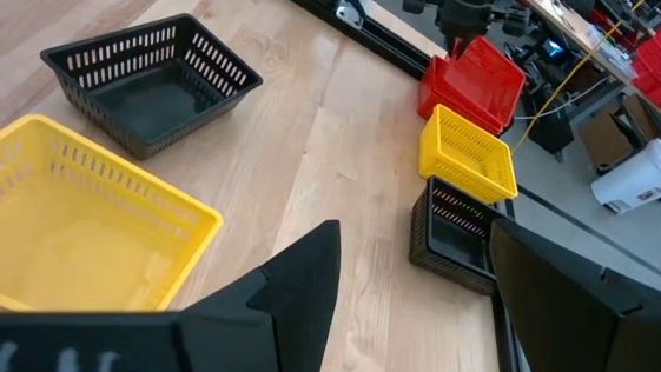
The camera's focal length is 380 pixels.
| width across the black basket at (153,78) (cm) | 14.8 |
| lens-to-black basket at (153,78) distance (cm) | 39.8 |
| front-most of the red basket at (473,84), the yellow basket at (451,139) | yellow basket |
